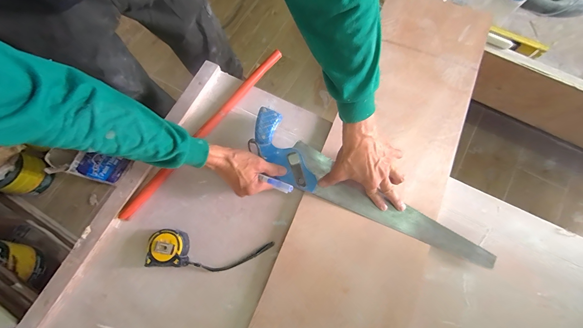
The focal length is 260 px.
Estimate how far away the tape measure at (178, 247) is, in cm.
46.6
